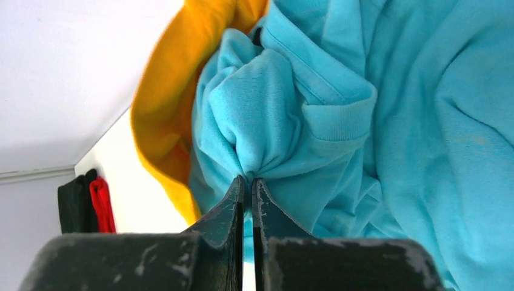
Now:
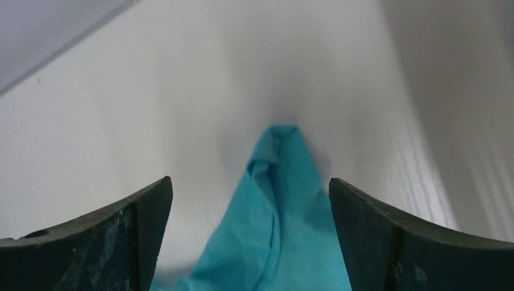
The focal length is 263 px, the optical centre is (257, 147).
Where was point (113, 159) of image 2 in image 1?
hidden
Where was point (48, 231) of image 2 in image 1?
on the gripper
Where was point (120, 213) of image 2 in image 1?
on the gripper
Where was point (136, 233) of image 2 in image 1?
on the gripper
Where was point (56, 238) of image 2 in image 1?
on the gripper
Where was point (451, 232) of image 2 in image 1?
on the gripper
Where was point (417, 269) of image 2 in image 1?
on the gripper
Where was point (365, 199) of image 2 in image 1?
on the gripper
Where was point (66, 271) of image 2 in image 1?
on the gripper
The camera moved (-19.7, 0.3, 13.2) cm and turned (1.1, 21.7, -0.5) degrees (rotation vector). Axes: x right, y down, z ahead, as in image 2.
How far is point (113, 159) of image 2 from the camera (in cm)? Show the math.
In image 1: hidden, so can't triangulate
Depth ≈ 24.4 cm
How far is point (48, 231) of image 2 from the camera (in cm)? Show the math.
In image 1: it moves with the camera, so can't triangulate
Depth ≈ 7.6 cm
